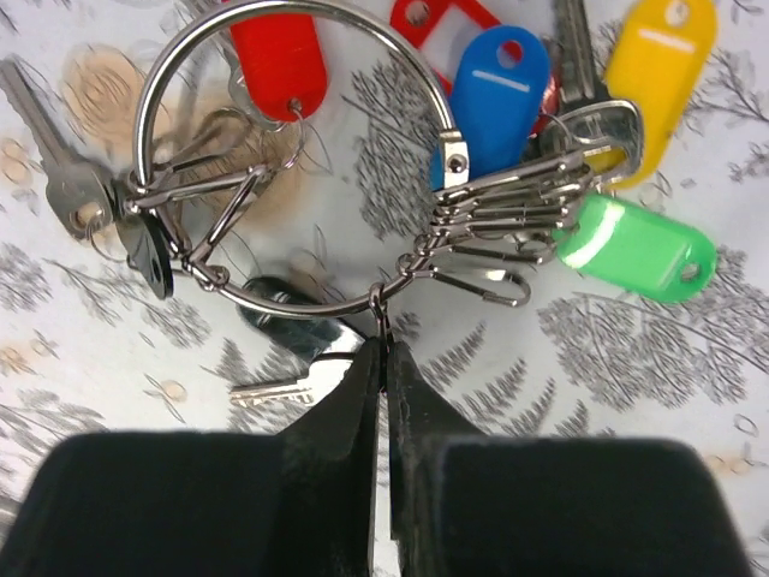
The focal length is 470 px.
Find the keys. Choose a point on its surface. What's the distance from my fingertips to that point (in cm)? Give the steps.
Where the fingertips would meet: at (386, 352), depth ≈ 14.9 cm
Keys: at (492, 102), depth ≈ 11.4 cm
Ahead = object depth − fingertip depth = 11.4 − 14.9 = -3.5 cm
Right of the fingertips ≈ 2.6 cm
Down from the fingertips ≈ -6.5 cm
Straight-line distance = √(ahead² + right² + down²) = √((-3.5)² + 2.6² + (-6.5)²) = 7.8 cm
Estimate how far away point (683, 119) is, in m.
0.122
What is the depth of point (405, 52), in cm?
11.5
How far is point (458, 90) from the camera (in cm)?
11.6
